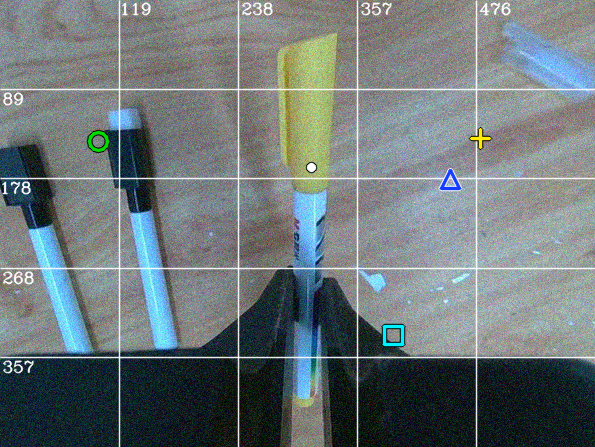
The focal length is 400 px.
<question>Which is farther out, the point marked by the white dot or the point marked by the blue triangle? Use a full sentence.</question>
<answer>In terms of distance to the camera, between the point marked by the white dot and the point marked by the blue triangle the larger belongs to the point marked by the blue triangle.</answer>
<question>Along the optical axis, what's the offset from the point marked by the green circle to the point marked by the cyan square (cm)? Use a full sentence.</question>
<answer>The range offset of the point marked by the cyan square beyond the point marked by the green circle is 2.6cm.</answer>
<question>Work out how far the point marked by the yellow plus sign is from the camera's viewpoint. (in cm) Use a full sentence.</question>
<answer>The distance between the lens and the point marked by the yellow plus sign is 17.1cm.</answer>
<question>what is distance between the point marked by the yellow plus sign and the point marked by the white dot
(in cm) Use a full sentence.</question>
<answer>The point marked by the yellow plus sign and the point marked by the white dot sit about 9.9cm from each other.</answer>
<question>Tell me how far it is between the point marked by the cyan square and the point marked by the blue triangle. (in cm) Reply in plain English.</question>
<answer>Straight-line distance, the point marked by the cyan square to the point marked by the blue triangle: 8.0cm.</answer>
